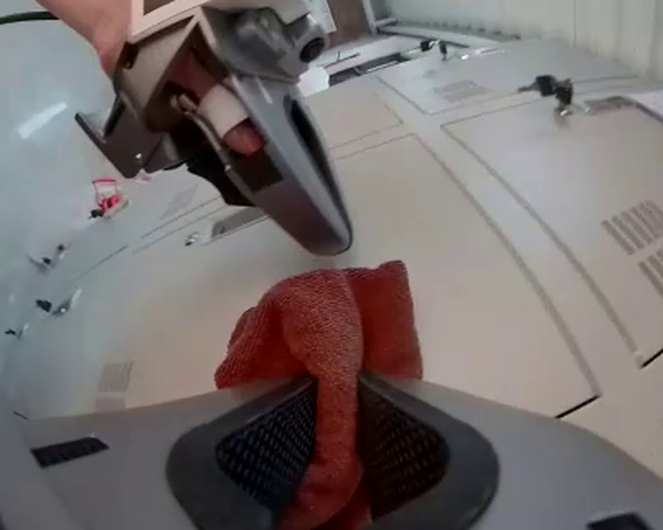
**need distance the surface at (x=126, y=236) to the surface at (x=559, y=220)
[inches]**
Estimated: 23.0 in.

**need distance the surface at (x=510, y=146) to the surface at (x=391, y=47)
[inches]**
Estimated: 165.7 in.

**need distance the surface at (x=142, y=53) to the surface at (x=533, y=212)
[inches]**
Estimated: 8.8 in.

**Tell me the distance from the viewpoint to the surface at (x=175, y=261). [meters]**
The surface at (x=175, y=261) sits about 0.257 m away.

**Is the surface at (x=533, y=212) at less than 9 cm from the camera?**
no

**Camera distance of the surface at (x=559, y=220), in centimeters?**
It's 12.5 cm away.

